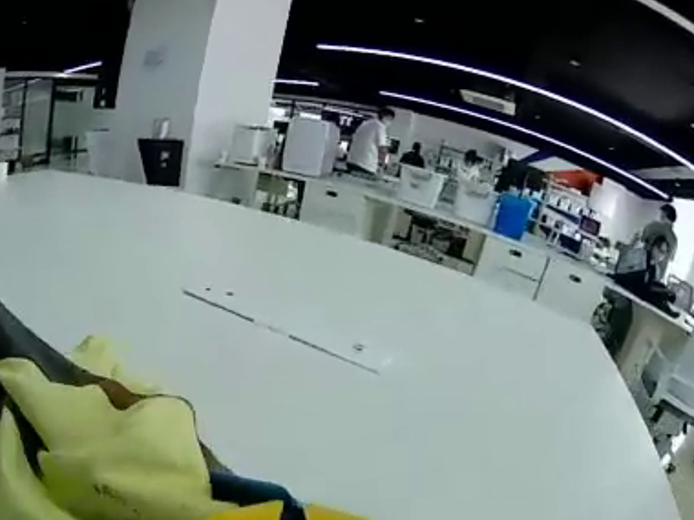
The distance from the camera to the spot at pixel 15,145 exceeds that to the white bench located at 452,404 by 381 centimeters.
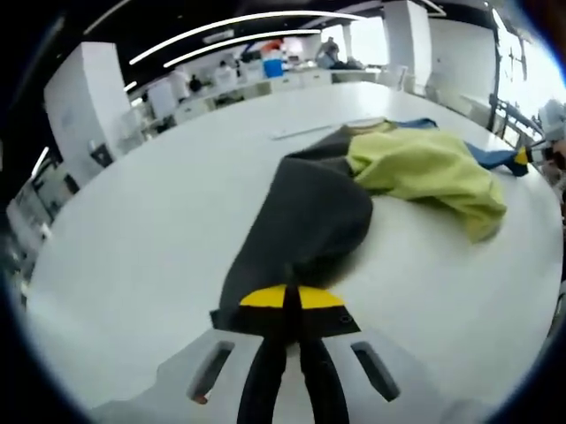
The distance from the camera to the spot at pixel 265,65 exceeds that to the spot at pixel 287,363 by 173 centimeters.
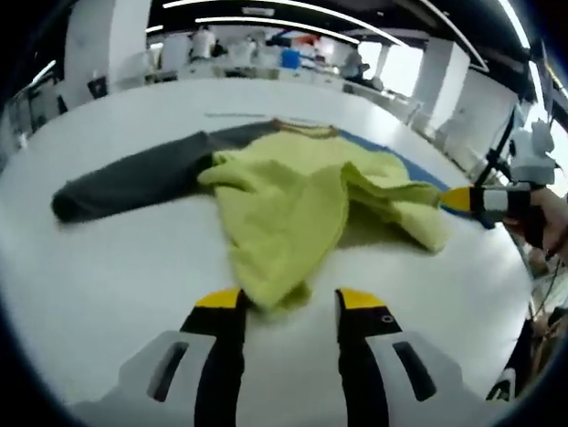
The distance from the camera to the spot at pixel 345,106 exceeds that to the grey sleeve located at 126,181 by 43 centimeters.
